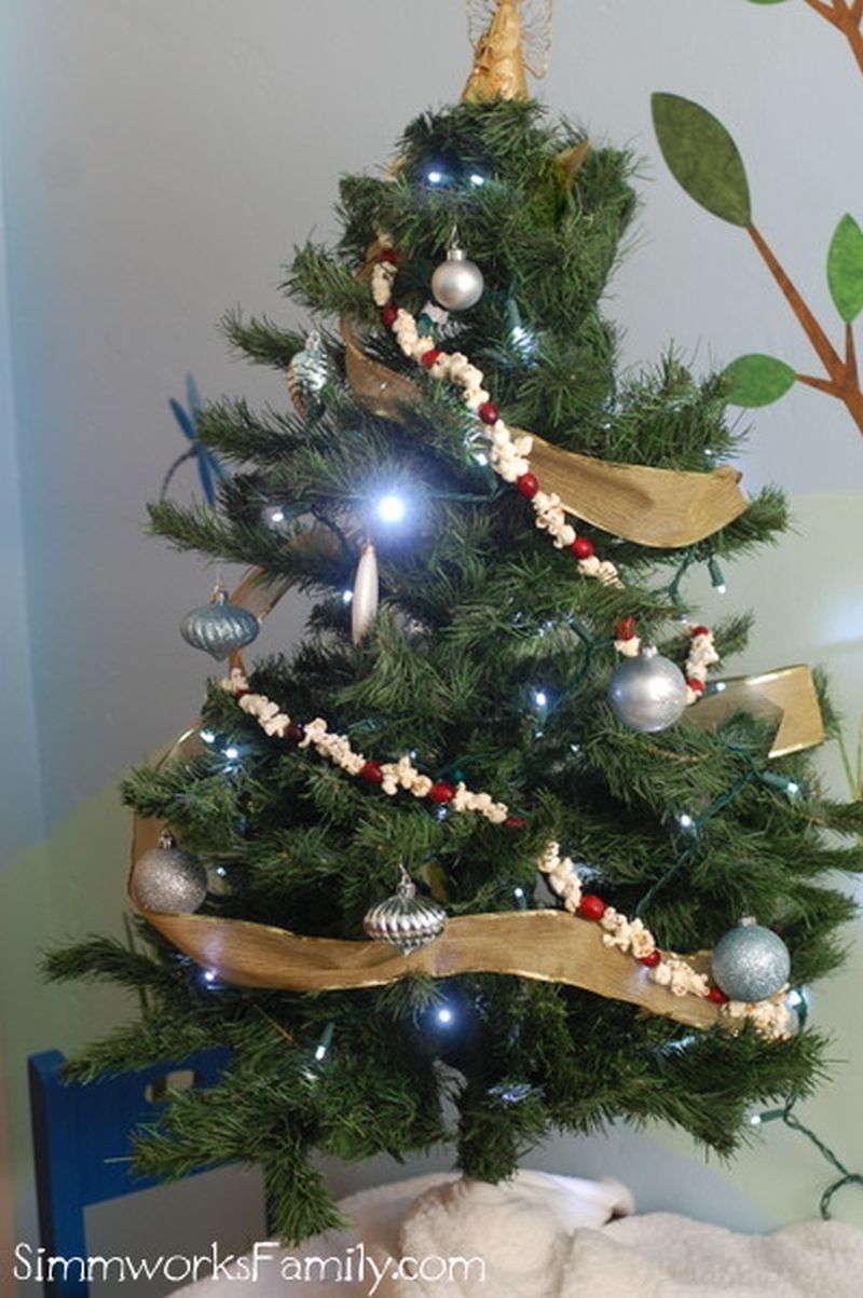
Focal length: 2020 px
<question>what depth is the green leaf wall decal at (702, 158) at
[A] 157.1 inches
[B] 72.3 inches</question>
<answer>B</answer>
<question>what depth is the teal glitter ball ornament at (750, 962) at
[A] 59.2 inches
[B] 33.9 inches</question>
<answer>A</answer>
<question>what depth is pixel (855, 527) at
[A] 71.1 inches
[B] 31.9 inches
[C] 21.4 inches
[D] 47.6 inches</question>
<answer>A</answer>
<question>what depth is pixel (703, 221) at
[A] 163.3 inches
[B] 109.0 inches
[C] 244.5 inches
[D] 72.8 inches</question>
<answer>D</answer>
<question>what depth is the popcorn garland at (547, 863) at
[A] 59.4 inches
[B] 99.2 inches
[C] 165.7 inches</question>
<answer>A</answer>
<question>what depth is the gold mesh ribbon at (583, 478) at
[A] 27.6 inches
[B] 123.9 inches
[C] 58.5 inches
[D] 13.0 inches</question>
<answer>C</answer>
